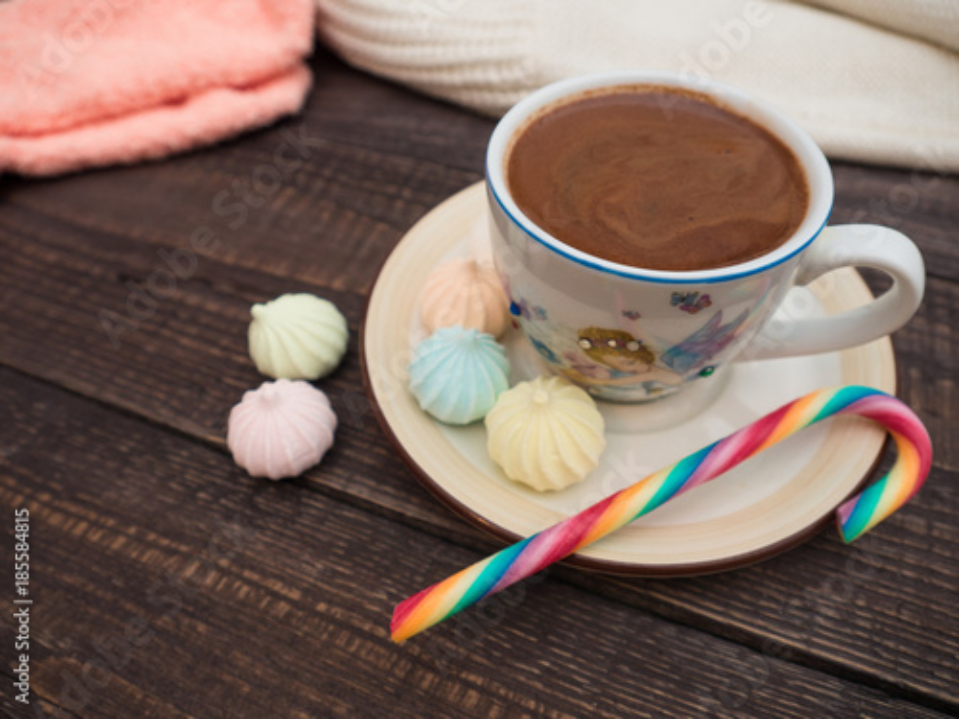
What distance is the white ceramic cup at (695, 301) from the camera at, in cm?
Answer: That's 28.5 centimetres.
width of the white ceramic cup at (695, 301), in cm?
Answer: Close to 8.2 centimetres.
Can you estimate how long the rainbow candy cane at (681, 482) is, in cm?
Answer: It comes to about 14.9 centimetres.
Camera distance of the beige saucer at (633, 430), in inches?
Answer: Depth: 13.0 inches.
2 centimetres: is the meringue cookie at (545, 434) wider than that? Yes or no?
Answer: Yes.
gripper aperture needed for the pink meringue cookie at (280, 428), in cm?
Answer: Something like 3.1 centimetres.
